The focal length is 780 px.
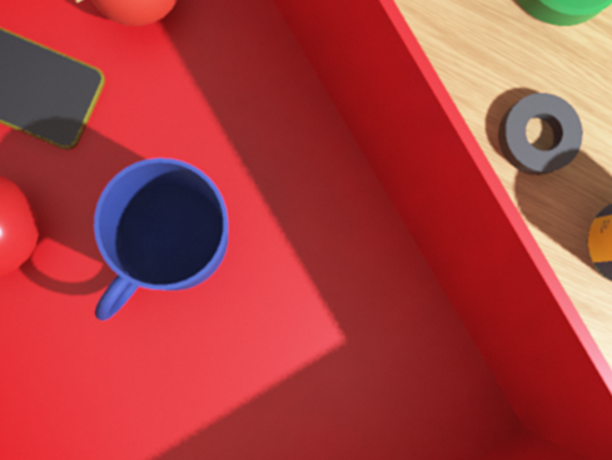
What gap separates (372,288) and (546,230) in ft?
0.520

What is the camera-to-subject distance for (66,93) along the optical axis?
0.623 metres

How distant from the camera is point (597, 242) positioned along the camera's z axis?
0.644 meters

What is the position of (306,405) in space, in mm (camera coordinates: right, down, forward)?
(0, 141, 629)

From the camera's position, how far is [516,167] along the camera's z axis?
66.2 cm

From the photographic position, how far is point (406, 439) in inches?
24.97

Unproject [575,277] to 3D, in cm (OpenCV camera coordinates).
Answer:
(22.8, 4.0, 66.2)

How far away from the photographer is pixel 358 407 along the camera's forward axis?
633mm

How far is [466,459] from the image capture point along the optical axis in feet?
2.092

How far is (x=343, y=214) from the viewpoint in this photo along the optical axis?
0.645 metres

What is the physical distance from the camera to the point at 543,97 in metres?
0.653

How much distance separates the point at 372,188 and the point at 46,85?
27.4 cm

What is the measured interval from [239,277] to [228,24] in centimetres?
20.9

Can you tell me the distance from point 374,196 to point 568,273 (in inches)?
7.03

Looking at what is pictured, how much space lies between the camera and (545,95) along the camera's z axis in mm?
653

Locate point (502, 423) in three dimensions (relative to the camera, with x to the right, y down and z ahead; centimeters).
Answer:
(16.2, 15.9, 64.3)
